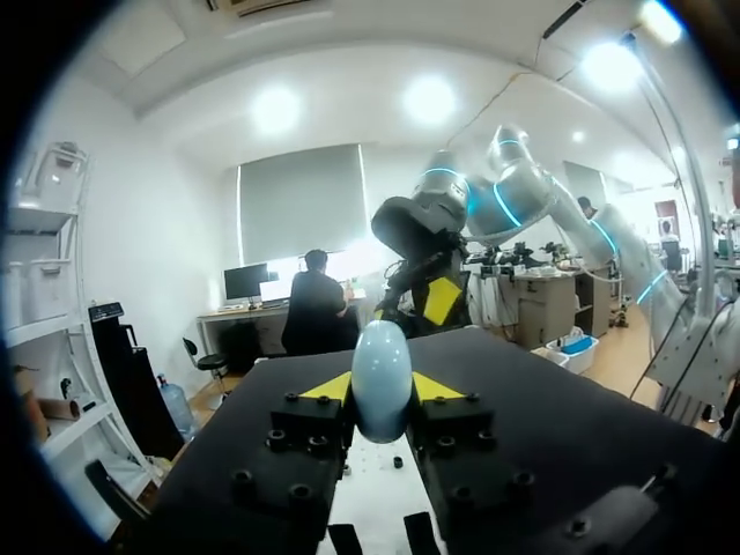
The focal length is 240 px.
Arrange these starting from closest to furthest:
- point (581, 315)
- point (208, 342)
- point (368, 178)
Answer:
point (581, 315) → point (208, 342) → point (368, 178)

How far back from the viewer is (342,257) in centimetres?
265.4

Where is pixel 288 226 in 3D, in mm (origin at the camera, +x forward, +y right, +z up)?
(2628, -1073, 659)

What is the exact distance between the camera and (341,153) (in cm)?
264.0

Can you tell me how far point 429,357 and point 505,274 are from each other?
5.603 feet

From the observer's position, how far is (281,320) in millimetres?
2605

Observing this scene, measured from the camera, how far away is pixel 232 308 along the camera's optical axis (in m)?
2.171

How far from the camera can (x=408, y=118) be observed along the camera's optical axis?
222.7 centimetres

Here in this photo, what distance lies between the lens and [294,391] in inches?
17.69

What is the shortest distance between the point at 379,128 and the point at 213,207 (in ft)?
7.130

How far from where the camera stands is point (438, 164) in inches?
14.91

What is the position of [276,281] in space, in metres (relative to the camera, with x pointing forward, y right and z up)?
(2.237, -1.021, 0.014)

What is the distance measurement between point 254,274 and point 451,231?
2585mm

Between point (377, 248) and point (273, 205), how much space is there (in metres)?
1.354

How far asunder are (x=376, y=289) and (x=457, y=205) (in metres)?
2.454

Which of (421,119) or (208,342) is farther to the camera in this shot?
(421,119)

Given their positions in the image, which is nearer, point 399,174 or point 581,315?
point 581,315

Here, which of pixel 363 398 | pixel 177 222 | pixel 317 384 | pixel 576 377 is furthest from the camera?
pixel 177 222

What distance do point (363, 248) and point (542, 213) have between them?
8.142 feet

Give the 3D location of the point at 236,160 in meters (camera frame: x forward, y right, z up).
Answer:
(2.300, -1.757, 1.493)

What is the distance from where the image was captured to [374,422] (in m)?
0.090

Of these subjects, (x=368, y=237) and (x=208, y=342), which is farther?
(x=368, y=237)

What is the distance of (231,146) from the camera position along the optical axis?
6.473 ft
